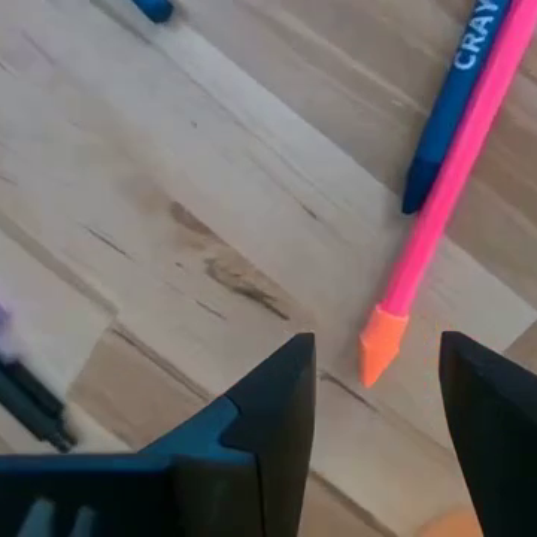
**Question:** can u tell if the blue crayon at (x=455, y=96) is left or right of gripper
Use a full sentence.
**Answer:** Compared with the jaws, the blue crayon at (x=455, y=96) is off to the right.

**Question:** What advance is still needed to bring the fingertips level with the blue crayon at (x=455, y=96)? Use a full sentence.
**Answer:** The forward distance from the fingertips along the tool axis to the blue crayon at (x=455, y=96) is 1.4 in.

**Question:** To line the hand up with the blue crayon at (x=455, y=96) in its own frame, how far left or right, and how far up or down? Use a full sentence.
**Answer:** The alignment correction needed for the blue crayon at (x=455, y=96) in the gripper's own frame is 0.8 in right and 2.1 in up.

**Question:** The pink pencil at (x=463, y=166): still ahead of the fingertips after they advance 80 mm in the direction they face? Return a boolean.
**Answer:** False

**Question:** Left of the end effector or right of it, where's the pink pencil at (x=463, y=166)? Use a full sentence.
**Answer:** Measured against the claw, the pink pencil at (x=463, y=166) lies right.

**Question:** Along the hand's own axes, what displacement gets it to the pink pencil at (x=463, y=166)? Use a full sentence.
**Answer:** The fingertips will meet the pink pencil at (x=463, y=166) after a gripper-frame move of 0.9 in right, 1.4 in up and 1.4 in forward.

